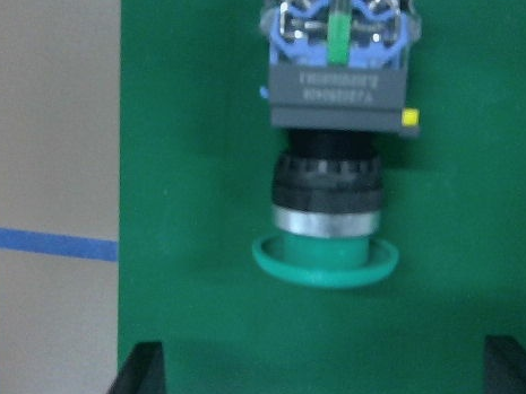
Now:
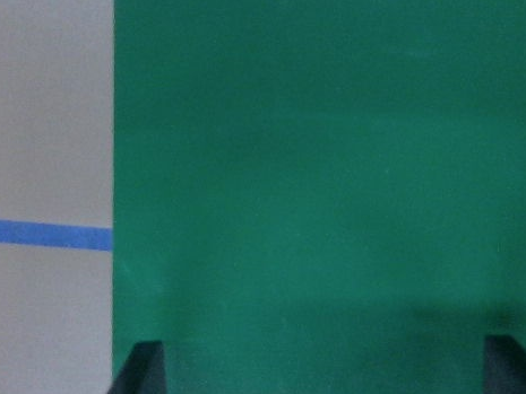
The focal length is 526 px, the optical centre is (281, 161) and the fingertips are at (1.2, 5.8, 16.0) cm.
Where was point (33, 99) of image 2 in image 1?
[53, 121]
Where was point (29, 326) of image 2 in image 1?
[50, 328]
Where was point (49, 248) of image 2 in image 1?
[67, 258]
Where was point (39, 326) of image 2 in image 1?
[58, 328]
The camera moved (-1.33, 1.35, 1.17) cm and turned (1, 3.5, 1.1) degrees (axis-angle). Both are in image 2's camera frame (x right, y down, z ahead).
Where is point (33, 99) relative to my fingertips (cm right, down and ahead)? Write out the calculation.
Same point in image 1: (53, 121)
Lens distortion: small
With the camera's turn undone = (53, 121) rotated by (-1, -3.5, -1.1) degrees = (13, 134)
Disparity in y = 134 - 99 = 35 px
Pixels from centre = 134 - 161 = -27 px
Depth = (focal length * move down - pixels from centre * move ahead) / disparity = (526 * 1.35 - (-27) * 1.17) / 35 = (710.1 - (-31.59)) / 35 = 741.69 / 35 = 21.2 cm
Right of the camera = (x - centre x) * depth / focal length = (33 - 281) * 21.2 / 526 = -10.0 cm
Down from the camera = (y - centre y) * depth / focal length = (99 - 161) * 21.2 / 526 = -2.5 cm
From the fingertips = (right, down, depth) - fingertips = (-10.0, -2.5, 21.2) - (1.2, 5.8, 16.0) = (-11.2, -8.3, 5.2) cm
Would closing now pinch that exact spot? no
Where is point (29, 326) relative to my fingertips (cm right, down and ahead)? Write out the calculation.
Same point in image 1: (50, 328)
Lens distortion: small
With the camera's turn undone = (50, 328) rotated by (-1, -3.5, -1.1) degrees = (13, 348)
Disparity in y = 348 - 326 = 22 px
Pixels from centre = 348 - 161 = 187 px
Depth = (focal length * move down - pixels from centre * move ahead) / disparity = (526 * 1.35 - 187 * 1.17) / 22 = (710.1 - 218.79) / 22 = 491.31 / 22 = 22.3 cm
Right of the camera = (x - centre x) * depth / focal length = (29 - 281) * 22.3 / 526 = -10.7 cm
Down from the camera = (y - centre y) * depth / focal length = (326 - 161) * 22.3 / 526 = 7.0 cm
From the fingertips = (right, down, depth) - fingertips = (-10.7, 7.0, 22.3) - (1.2, 5.8, 16.0) = (-11.9, 1.2, 6.3) cm
Would closing now pinch that exact spot? no
